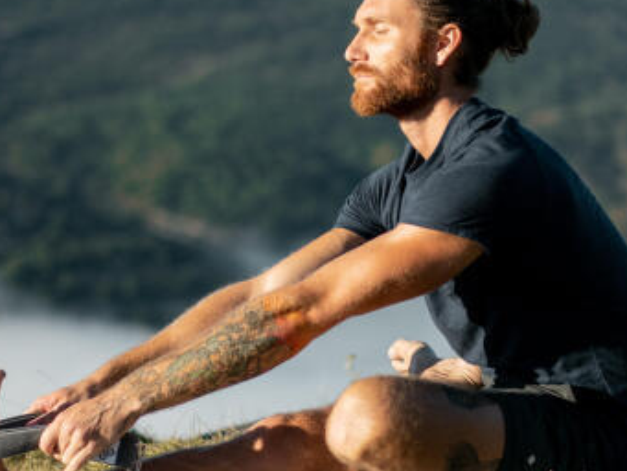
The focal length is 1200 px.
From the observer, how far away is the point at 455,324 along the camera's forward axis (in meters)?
3.88

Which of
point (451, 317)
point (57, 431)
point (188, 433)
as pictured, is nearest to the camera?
point (57, 431)

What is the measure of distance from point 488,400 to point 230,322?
0.79 m

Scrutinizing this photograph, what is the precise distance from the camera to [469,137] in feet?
11.9

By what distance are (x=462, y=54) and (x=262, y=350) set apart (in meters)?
1.16

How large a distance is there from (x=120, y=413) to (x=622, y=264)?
1.59m

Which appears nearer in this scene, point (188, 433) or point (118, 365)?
point (118, 365)

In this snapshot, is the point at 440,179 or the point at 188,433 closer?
the point at 440,179

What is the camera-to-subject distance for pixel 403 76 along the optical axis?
12.5 ft

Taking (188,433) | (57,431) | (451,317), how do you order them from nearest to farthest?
(57,431) < (451,317) < (188,433)

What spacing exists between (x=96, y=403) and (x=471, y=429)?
1.08 meters

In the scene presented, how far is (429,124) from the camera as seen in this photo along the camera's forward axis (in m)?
3.87

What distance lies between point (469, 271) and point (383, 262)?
0.40 metres

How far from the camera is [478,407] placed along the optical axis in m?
3.54

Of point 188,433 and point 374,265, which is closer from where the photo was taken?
point 374,265

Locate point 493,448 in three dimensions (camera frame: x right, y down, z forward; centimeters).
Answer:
(52, 62, 355)

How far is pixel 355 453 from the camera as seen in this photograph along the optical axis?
3466mm

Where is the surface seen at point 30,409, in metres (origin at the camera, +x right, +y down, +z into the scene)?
(-0.88, 0.54, 3.68)

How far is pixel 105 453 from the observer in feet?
12.0

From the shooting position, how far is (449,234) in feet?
11.2

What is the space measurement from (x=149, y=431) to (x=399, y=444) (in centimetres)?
352

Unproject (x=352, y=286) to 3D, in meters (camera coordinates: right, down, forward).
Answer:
(0.11, 0.14, 3.38)

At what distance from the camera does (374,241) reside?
3.46 meters
